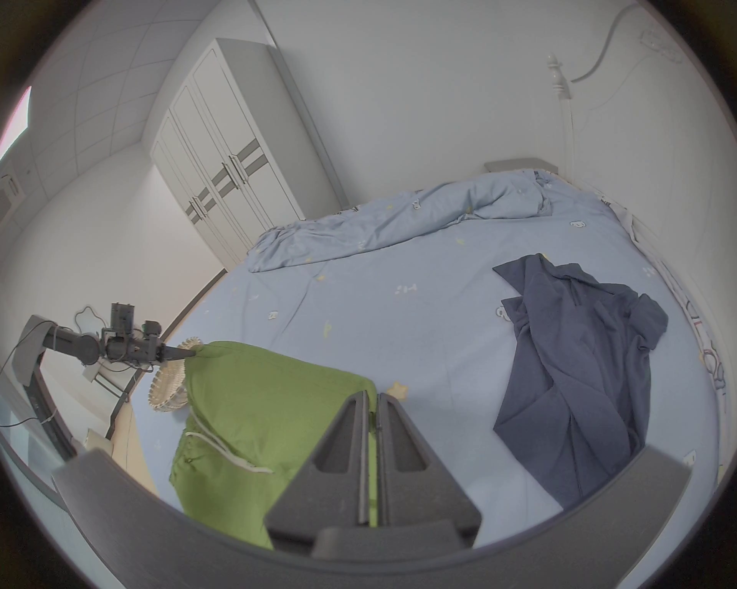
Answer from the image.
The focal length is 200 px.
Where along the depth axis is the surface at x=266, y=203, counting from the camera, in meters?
Roughly 1.278m.
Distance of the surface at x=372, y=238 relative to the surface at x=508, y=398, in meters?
I'd say 0.566m.
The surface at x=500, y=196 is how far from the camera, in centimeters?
That's 52.3cm.
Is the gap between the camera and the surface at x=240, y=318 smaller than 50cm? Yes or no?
no
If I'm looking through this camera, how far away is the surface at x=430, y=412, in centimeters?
24.5cm from the camera.
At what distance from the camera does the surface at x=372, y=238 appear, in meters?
It's roughly 0.644m from the lens.
